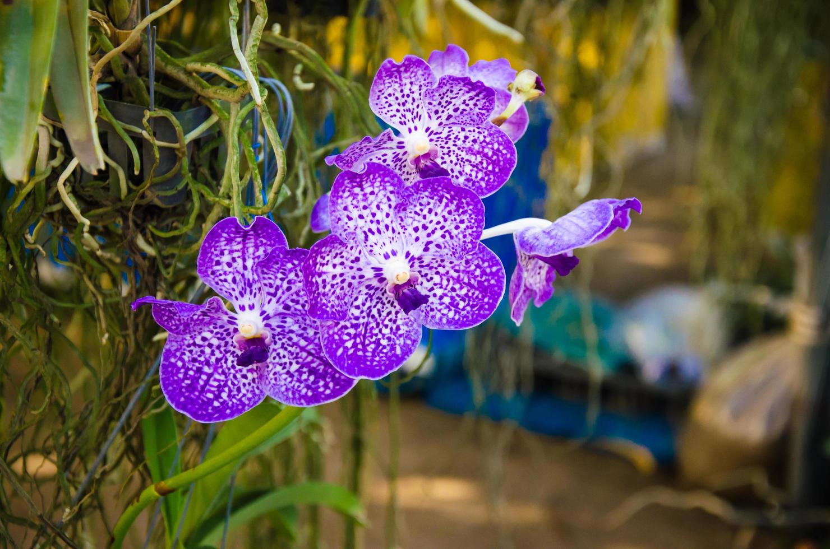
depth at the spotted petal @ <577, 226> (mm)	427
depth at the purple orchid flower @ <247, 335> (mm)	425
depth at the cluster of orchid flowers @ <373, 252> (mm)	417
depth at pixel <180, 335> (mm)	427
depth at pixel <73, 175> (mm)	474
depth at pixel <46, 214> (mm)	482
